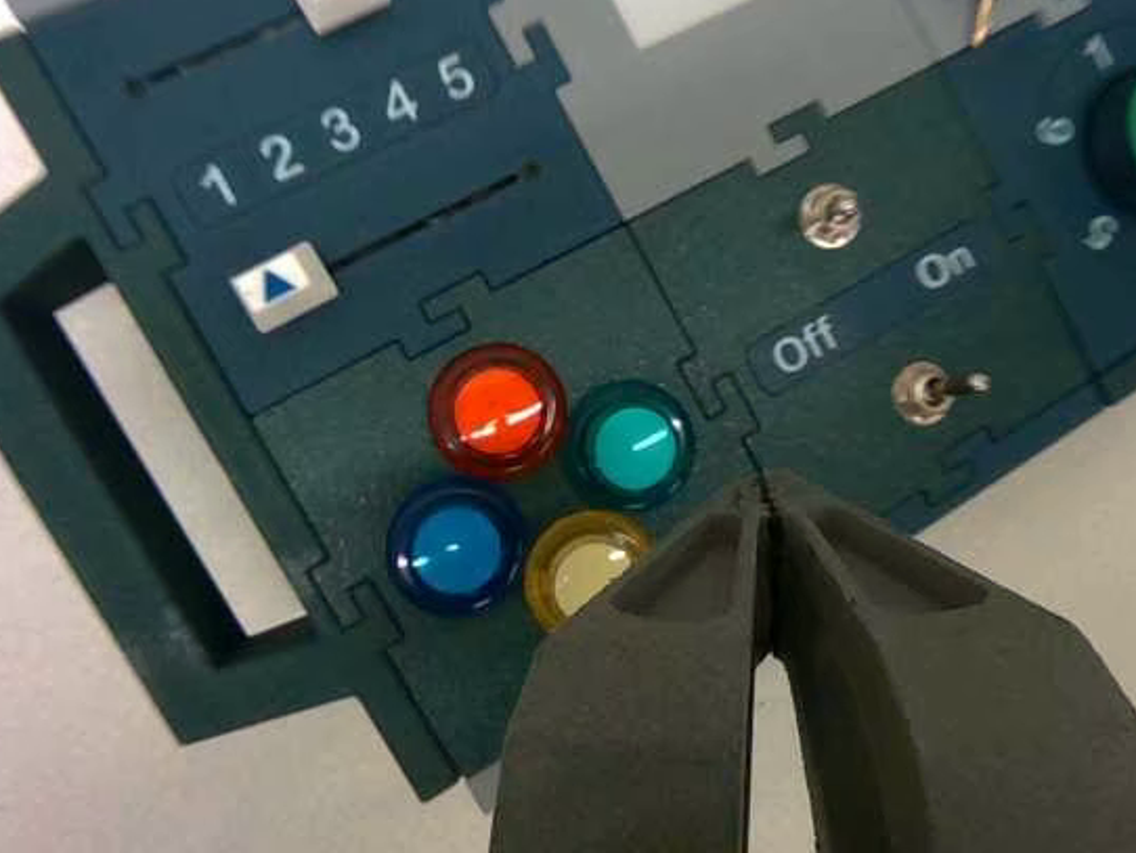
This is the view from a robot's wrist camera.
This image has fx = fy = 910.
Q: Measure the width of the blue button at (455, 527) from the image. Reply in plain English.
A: The estimated width of the blue button at (455, 527) is 3.1 centimeters.
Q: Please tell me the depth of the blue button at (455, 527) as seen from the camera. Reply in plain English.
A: The camera is separated from the blue button at (455, 527) by 21.1 centimeters.
